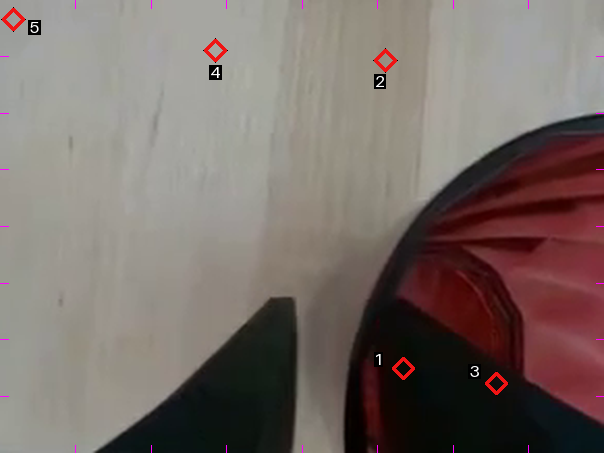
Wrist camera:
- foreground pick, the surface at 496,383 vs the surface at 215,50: The surface at 496,383.
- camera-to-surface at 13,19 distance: 195 millimetres.
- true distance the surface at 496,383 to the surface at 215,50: 155 millimetres.
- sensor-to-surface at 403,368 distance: 86 millimetres.
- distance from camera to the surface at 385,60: 212 millimetres.
